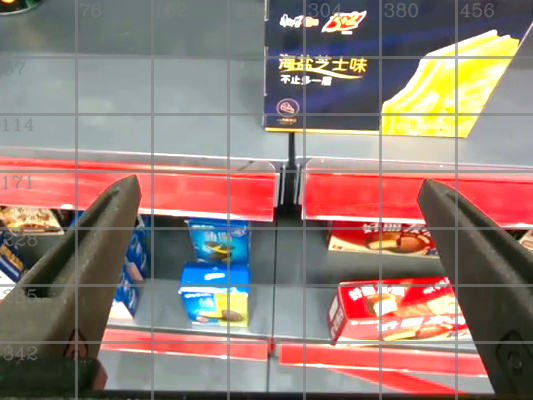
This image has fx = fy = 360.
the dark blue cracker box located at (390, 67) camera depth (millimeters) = 230
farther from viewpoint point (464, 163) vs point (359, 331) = point (359, 331)
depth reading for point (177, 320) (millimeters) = 565
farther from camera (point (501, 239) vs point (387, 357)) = point (387, 357)
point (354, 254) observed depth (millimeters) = 652
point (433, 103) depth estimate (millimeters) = 248
